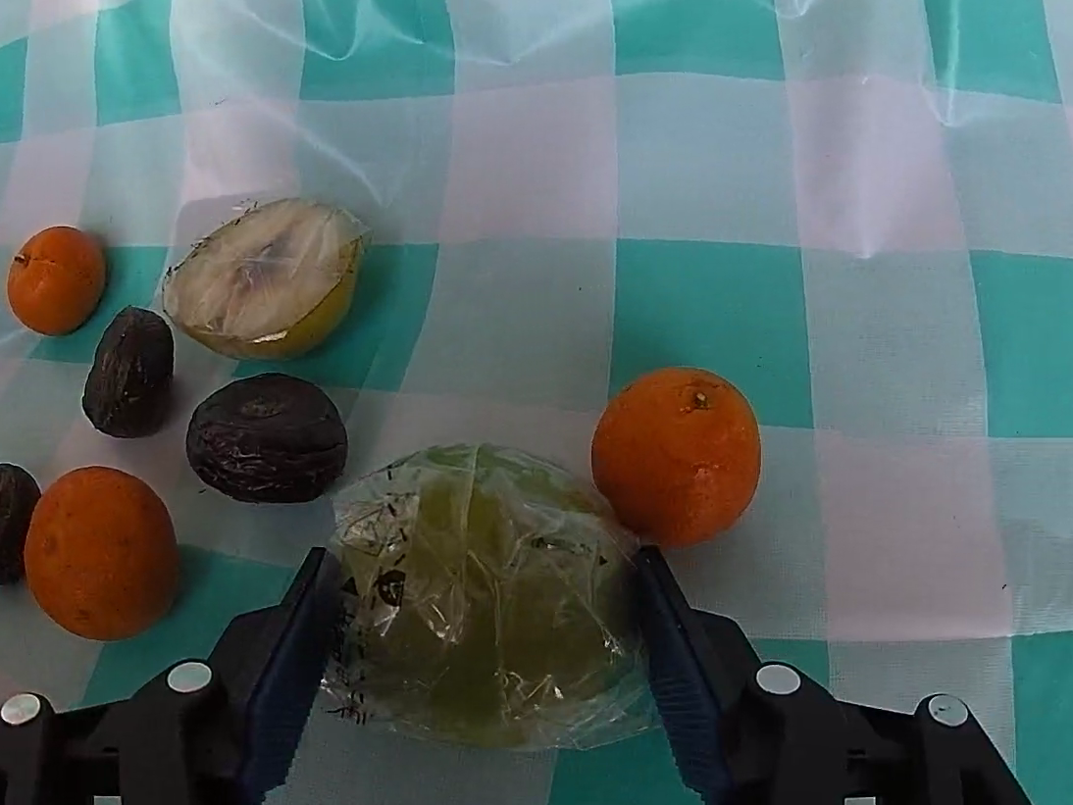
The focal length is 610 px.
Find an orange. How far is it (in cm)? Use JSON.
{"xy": [677, 455], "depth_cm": 11.3}
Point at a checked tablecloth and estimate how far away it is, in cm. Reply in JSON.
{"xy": [775, 202], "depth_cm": 16.0}
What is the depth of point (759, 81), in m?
0.158
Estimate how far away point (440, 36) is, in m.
0.184
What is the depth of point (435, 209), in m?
0.194
